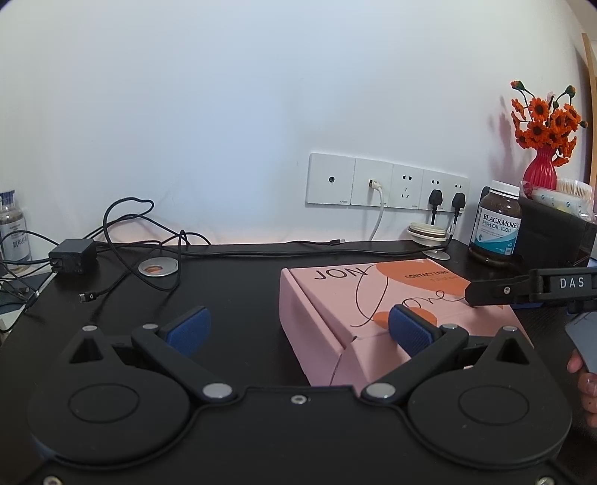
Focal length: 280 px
From the viewpoint of this photo, pixel x=129, y=49 is 31 centimeters away.
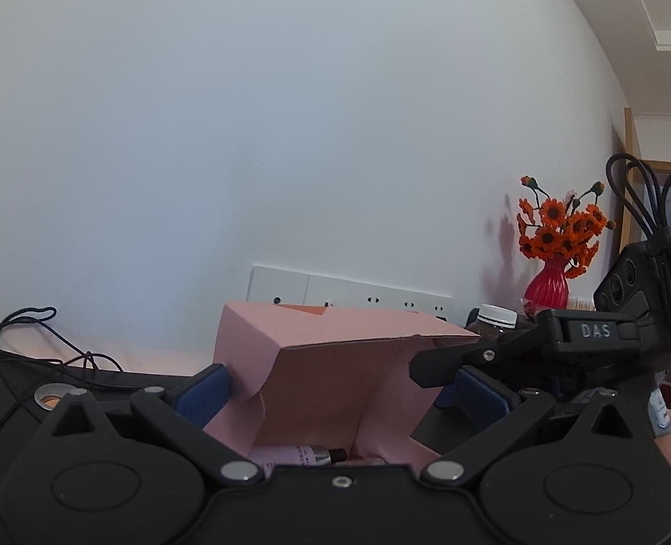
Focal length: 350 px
From the viewpoint of this photo, pixel x=105, y=80 is 32 centimeters away.
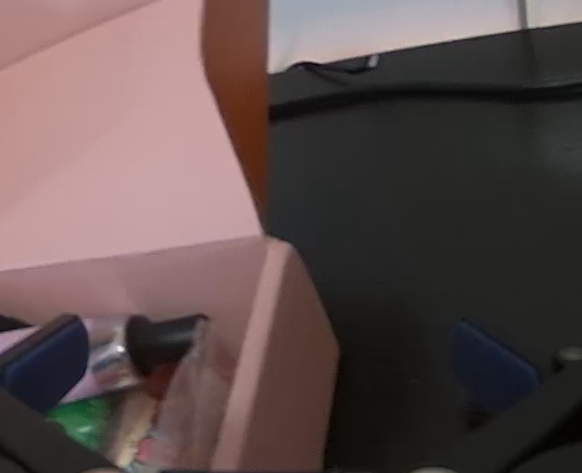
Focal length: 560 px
From the viewpoint of this photo, pixel x=118, y=148 is 19 centimeters away.
